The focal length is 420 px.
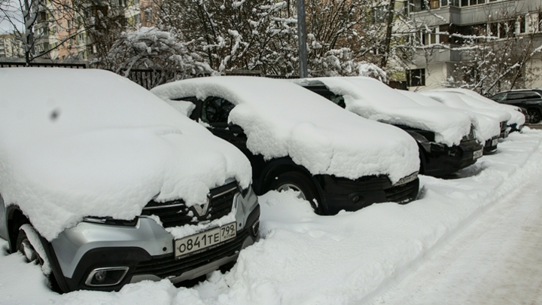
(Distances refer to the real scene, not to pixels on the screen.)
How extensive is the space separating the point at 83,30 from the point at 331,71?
7566mm

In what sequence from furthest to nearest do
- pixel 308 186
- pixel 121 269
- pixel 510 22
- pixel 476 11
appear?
pixel 476 11, pixel 510 22, pixel 308 186, pixel 121 269

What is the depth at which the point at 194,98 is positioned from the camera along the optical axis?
17.6 ft

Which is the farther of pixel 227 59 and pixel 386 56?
pixel 386 56

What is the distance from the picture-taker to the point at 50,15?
10984mm

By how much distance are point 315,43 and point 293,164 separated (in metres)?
9.29

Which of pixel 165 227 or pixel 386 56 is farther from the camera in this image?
pixel 386 56

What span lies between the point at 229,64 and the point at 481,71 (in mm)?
17111

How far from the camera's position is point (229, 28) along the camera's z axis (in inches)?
501

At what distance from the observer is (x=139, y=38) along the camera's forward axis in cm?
852

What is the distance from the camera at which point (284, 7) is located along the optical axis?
587 inches

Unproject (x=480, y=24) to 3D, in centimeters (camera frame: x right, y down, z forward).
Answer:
(1565, -955, 3166)

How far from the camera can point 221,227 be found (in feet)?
10.2

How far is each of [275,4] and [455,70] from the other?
20.7 m

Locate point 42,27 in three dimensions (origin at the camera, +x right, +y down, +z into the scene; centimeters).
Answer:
(-569, -311, 1055)

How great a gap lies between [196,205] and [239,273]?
0.67 metres

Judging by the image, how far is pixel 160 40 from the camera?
28.5 feet

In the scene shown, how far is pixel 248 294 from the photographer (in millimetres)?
2959

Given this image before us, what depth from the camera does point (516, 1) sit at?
95.1ft

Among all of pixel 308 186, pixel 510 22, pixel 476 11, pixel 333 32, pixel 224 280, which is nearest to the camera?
pixel 224 280

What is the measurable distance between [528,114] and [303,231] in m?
18.6

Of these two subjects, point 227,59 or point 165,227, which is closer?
point 165,227

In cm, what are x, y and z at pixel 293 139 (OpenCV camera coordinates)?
(23, -13, 443)
